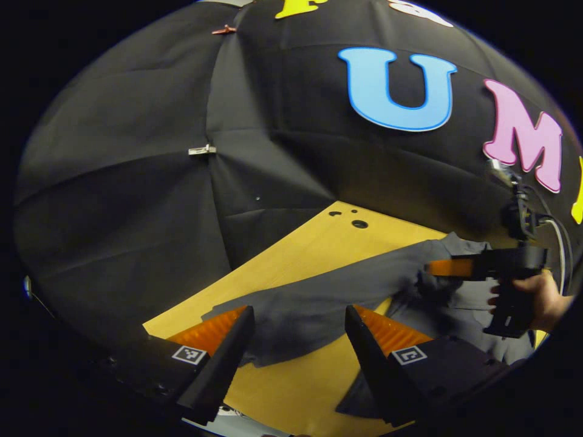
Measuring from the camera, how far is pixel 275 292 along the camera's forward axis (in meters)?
0.314

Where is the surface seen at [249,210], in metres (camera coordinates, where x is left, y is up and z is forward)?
(0.150, 0.031, 0.680)

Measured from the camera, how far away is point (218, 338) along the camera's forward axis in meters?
0.093

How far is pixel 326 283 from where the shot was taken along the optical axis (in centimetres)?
33.9

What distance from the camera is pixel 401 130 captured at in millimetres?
404

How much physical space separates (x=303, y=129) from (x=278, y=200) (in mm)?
292

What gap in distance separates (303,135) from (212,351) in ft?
2.102

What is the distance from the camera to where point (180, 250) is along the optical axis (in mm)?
591

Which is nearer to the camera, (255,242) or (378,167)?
(378,167)

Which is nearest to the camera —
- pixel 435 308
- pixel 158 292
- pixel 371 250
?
pixel 435 308

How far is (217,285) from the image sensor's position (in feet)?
1.105

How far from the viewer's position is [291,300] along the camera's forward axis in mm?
301

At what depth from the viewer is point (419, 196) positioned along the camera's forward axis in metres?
0.482

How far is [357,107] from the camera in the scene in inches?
16.88

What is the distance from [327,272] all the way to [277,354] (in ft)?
0.686

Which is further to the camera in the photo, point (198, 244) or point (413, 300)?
point (198, 244)

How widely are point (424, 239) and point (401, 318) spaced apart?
1.074ft

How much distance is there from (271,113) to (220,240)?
1.801ft

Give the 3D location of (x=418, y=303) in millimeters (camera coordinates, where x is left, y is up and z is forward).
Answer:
(-232, -176, 269)

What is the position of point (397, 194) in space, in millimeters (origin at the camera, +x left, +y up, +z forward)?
(-318, 85, 521)

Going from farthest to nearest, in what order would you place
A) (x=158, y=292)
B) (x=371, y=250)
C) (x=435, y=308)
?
(x=158, y=292) → (x=371, y=250) → (x=435, y=308)

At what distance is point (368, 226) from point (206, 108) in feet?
2.256

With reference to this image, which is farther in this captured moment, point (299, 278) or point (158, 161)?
point (158, 161)
